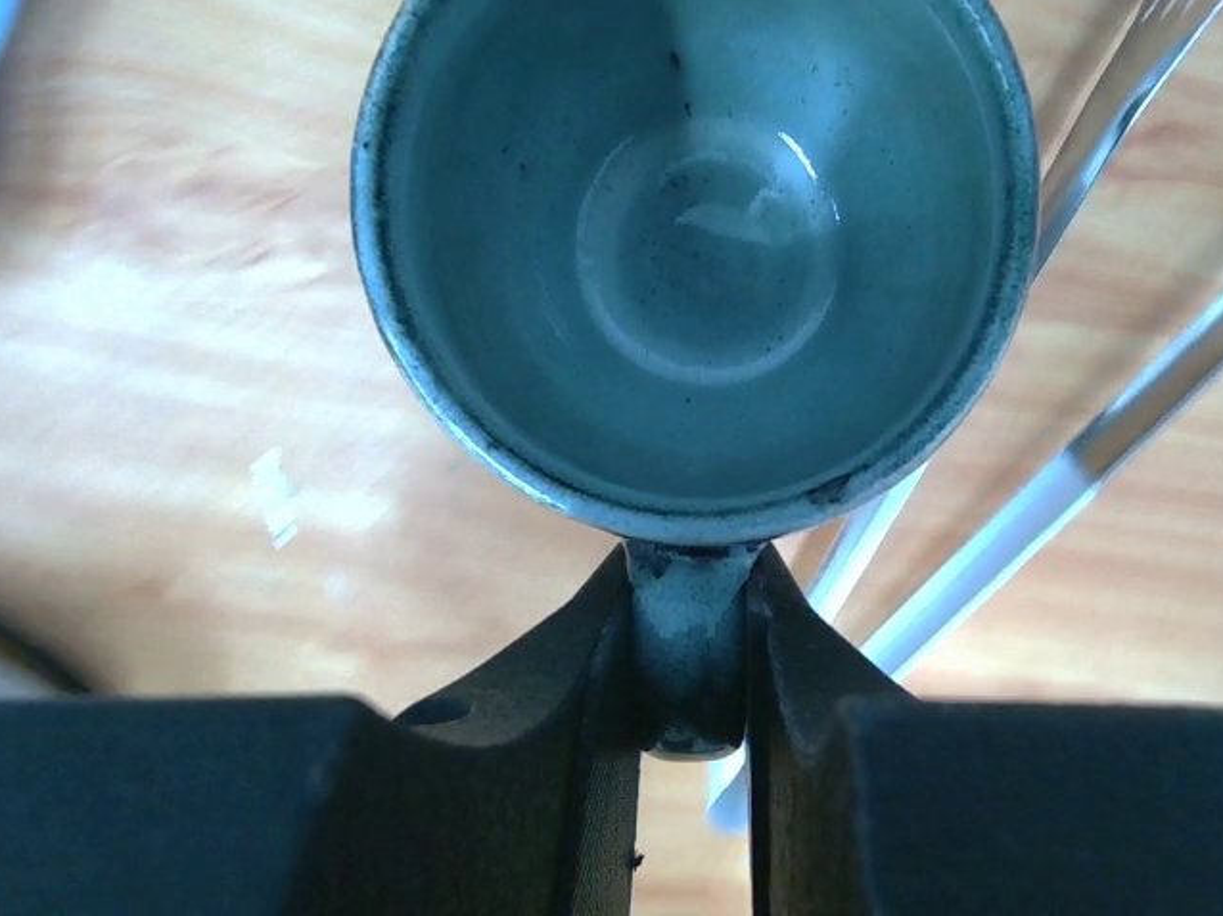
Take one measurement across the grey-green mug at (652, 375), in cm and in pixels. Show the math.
Physical size: about 7.1 cm
Endpoints: (407, 375), (990, 375)
Size in the image = 990 - 407 = 583 px
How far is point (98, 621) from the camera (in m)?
0.238
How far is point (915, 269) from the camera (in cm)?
11.3
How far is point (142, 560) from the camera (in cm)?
23.2
